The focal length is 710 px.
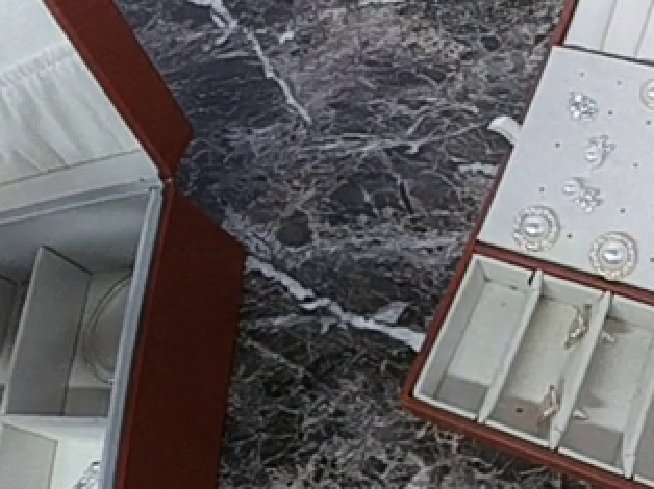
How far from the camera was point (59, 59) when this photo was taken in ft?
0.808

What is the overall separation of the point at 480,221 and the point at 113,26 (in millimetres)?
144

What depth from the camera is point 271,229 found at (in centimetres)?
30.7

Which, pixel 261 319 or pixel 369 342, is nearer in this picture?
pixel 369 342

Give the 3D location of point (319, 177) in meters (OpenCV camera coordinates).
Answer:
(-0.003, -0.029, 0.309)

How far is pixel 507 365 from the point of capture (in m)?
0.220

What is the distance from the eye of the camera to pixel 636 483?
0.186 metres

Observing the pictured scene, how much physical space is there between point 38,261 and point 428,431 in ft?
0.613

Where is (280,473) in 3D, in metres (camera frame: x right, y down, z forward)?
(-0.018, 0.085, 0.256)

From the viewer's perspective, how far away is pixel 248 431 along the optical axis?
26.9 centimetres

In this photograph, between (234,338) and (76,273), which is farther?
(76,273)

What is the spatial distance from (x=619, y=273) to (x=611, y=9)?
0.121 m

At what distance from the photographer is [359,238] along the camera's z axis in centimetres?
28.8

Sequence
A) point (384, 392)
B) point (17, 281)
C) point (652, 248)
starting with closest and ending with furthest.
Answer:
1. point (652, 248)
2. point (384, 392)
3. point (17, 281)

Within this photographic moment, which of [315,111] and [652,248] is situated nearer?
[652,248]

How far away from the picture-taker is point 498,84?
0.295m

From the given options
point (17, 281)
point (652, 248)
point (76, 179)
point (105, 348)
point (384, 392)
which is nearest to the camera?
point (652, 248)

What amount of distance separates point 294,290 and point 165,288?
0.059 meters

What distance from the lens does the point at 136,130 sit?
24.5 centimetres

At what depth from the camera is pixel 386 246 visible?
28.1 centimetres

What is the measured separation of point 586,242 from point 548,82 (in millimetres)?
68

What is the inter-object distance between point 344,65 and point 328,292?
0.116 metres

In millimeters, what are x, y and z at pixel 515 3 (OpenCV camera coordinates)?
(86, -113, 312)
